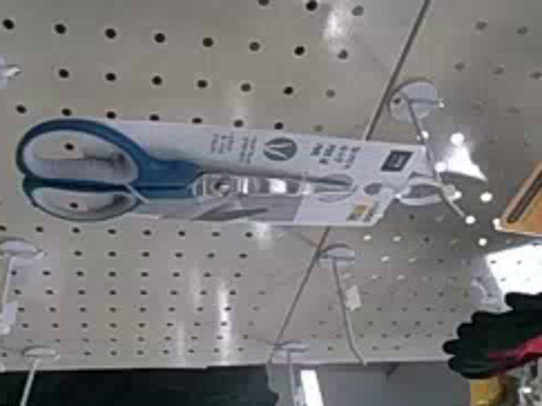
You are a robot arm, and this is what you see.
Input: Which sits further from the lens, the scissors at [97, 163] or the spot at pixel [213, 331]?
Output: spot at pixel [213, 331]
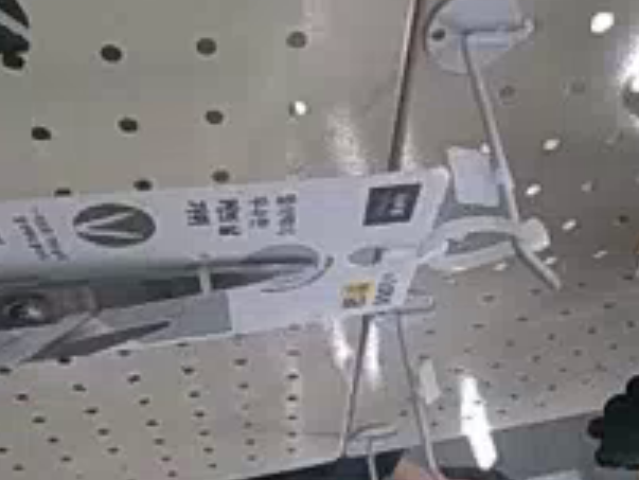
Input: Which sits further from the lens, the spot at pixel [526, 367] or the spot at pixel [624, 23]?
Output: spot at pixel [526, 367]
